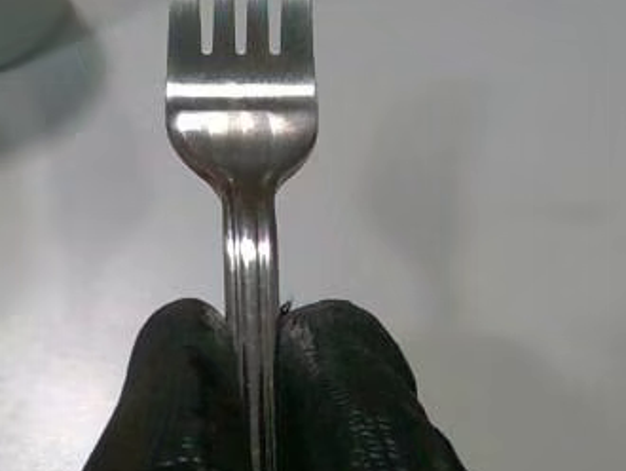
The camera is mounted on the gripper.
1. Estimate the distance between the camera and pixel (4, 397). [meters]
The depth of pixel (4, 397) is 0.164m.
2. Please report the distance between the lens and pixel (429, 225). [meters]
Pixel (429, 225) appears at a camera distance of 0.214m.
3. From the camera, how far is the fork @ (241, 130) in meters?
From where the picture was taken, the fork @ (241, 130) is about 0.114m away.
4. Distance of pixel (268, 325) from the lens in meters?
The picture puts pixel (268, 325) at a depth of 0.097m.
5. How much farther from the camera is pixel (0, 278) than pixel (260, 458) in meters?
The extra depth of pixel (0, 278) over pixel (260, 458) is 0.096m.
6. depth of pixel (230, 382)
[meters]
The depth at pixel (230, 382) is 0.079m.
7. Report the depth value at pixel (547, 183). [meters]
In this image, the depth of pixel (547, 183) is roughly 0.229m.
